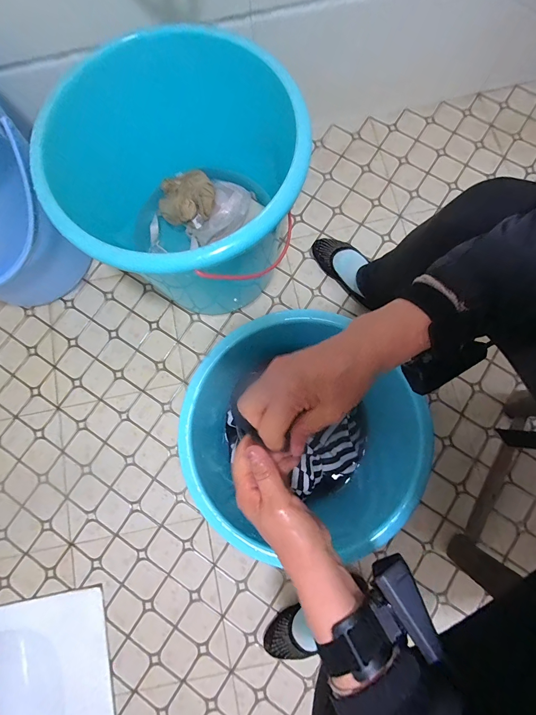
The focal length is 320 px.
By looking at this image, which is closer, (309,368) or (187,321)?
(309,368)

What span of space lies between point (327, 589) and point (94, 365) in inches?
28.48

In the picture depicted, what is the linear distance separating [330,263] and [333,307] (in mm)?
102

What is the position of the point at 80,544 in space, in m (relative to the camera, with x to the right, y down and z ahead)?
(-0.418, 0.418, 0.718)

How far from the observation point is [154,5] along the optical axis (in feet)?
1.829

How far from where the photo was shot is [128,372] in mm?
778

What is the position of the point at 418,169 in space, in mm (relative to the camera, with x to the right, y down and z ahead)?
(394, -491, 855)

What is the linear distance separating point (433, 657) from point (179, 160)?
834 millimetres

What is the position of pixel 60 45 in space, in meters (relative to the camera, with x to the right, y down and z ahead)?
(-0.397, -0.595, 0.629)

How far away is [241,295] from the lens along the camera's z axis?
771 mm

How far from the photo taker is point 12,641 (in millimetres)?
788

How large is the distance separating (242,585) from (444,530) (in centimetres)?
45.6

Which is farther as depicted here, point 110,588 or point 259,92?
point 110,588

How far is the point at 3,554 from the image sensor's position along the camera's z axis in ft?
2.364

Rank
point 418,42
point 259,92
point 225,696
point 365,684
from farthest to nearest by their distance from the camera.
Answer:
point 418,42 → point 225,696 → point 259,92 → point 365,684

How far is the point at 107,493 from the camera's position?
733mm

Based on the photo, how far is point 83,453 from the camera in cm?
75.0

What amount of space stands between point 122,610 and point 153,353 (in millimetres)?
569

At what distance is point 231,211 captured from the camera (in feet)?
2.308

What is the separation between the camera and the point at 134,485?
73.6cm

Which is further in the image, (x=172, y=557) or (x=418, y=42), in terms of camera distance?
(x=418, y=42)

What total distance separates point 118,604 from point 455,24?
1.504 meters

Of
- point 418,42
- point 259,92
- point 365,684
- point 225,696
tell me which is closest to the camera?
point 365,684
